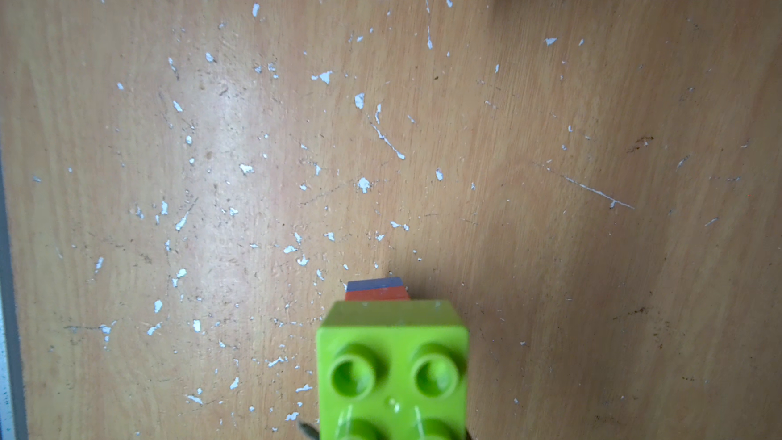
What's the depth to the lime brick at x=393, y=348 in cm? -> around 6.2 centimetres
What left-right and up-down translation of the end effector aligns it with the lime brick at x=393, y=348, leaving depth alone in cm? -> 0.2 centimetres to the right, 4.5 centimetres up
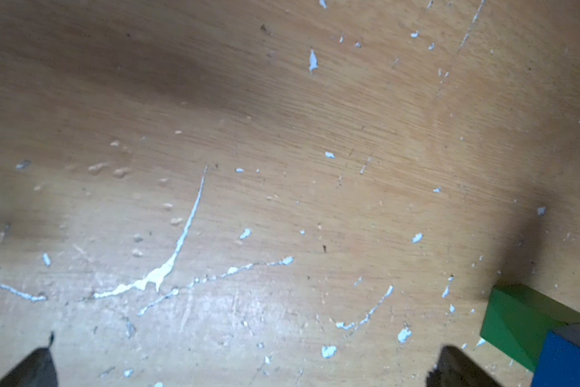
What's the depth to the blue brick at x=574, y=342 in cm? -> around 18.6 centimetres
